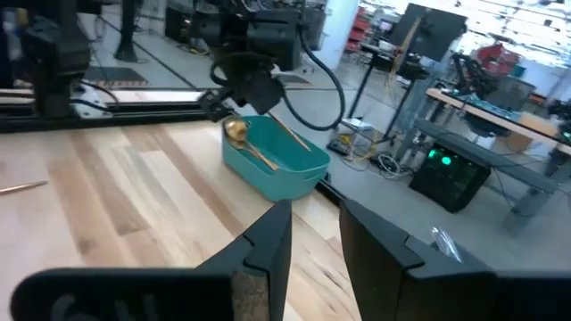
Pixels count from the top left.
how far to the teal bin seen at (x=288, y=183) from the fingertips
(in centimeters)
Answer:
37.9 centimeters
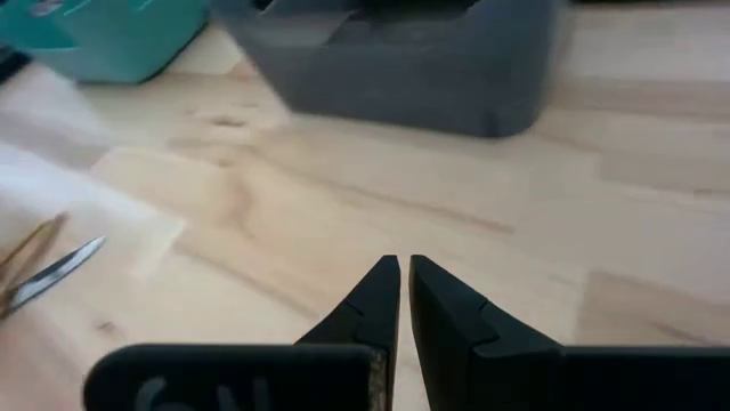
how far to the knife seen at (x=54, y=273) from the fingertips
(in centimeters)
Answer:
25.5 centimeters
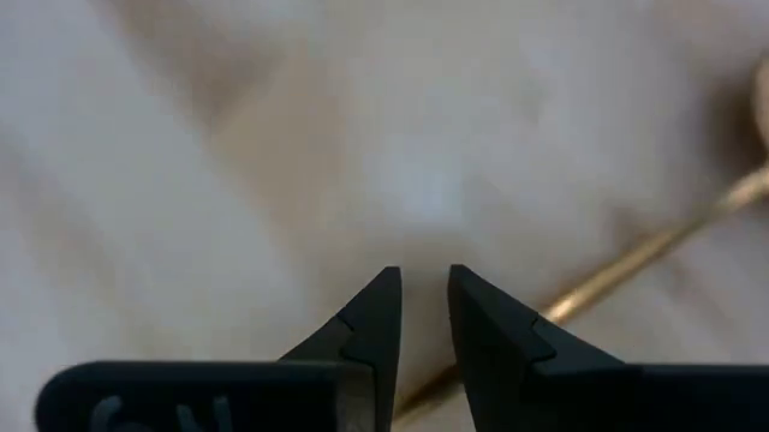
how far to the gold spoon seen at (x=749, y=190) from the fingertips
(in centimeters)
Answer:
8.4 centimeters
